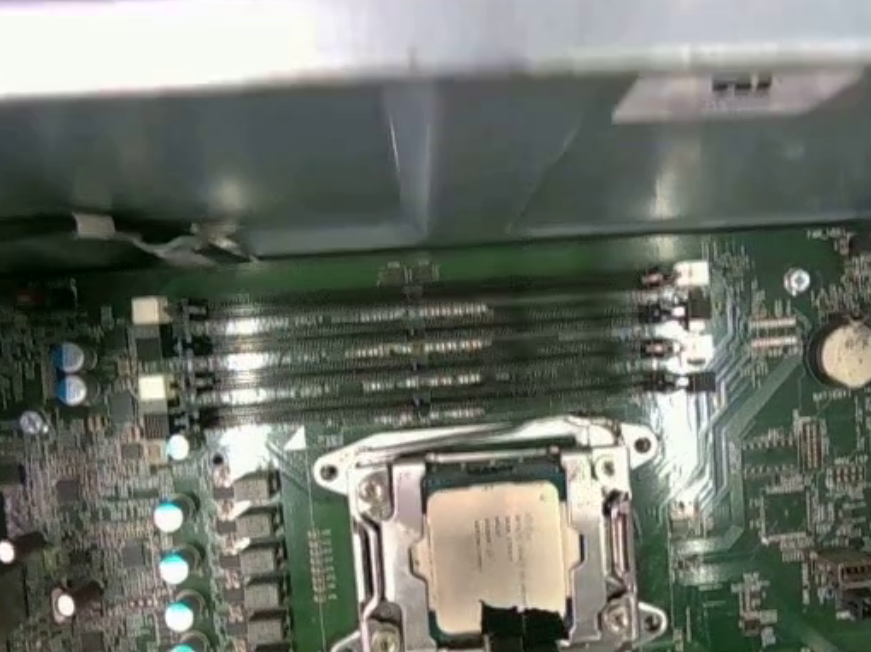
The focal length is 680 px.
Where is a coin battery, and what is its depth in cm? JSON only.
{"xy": [846, 354], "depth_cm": 20.8}
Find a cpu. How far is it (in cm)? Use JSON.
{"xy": [497, 540], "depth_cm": 20.0}
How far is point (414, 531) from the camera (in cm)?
19.8
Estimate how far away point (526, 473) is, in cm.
20.1
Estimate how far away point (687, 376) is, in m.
0.202
